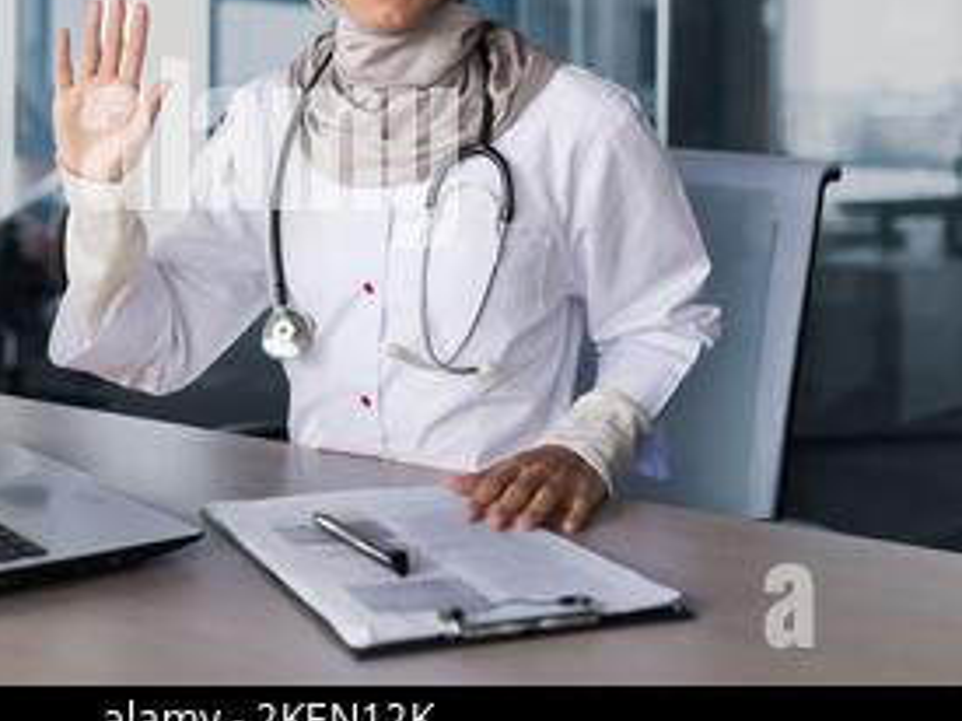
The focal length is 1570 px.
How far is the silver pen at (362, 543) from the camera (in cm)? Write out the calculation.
Edges: (314, 512), (412, 570)
Actual size across the line of sight ≈ 7.0 cm
Size in pixels = √((412 − 314)² + (570 − 512)²) = 114 px
Depth = focal length × actual size / size in pixels = 1570 × 7.0 / 114 = 96.4 cm
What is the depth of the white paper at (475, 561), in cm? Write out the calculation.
Edges: (207, 508), (685, 608)
Actual size across the line of sight ≈ 29.1 cm
Size in pixels = √((685 − 207)² + (608 − 508)²) = 488 px
Depth = focal length × actual size / size in pixels = 1570 × 29.1 / 488 = 93.6 cm
